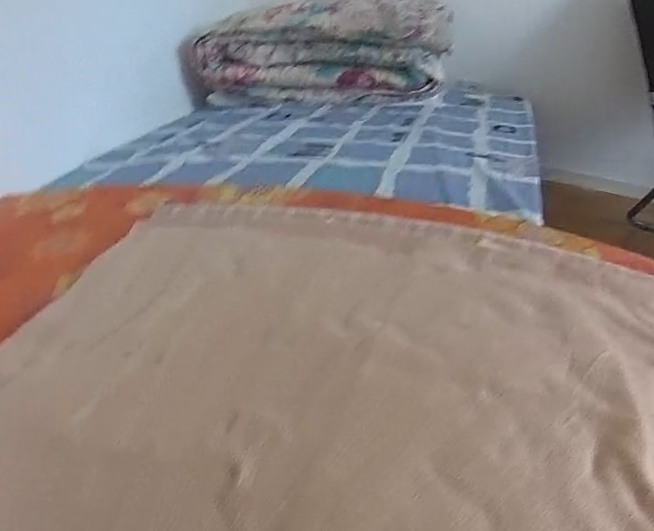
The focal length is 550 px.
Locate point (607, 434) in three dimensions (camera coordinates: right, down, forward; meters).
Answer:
(0.210, 0.108, 0.353)

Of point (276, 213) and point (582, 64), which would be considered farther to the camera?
point (582, 64)

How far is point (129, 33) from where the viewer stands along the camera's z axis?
1.346 metres

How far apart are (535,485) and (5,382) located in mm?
430

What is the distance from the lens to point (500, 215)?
764mm

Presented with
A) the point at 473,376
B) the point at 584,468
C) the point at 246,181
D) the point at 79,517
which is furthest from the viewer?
the point at 246,181

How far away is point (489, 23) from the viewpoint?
1.727 m

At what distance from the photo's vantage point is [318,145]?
1.128 m

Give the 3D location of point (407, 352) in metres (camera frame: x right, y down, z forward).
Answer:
(0.065, 0.067, 0.433)

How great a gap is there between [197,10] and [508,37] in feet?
3.341

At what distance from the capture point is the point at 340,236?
615 millimetres

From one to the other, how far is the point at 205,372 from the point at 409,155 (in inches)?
29.46

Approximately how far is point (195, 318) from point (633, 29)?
1823 mm

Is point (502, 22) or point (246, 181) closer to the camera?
point (246, 181)

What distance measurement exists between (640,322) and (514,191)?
0.420 metres

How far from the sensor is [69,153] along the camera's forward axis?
1.182 metres

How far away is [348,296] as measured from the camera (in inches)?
19.93

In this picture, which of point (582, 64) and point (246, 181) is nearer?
point (246, 181)

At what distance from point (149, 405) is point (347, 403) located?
14.7 cm

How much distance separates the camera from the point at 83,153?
4.026ft

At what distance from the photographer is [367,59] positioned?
147.5cm

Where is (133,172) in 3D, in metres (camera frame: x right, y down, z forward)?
(-0.381, -0.202, 1.065)

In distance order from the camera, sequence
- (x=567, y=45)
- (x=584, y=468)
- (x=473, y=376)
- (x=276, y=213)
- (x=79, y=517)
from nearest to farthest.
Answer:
(x=79, y=517), (x=584, y=468), (x=473, y=376), (x=276, y=213), (x=567, y=45)
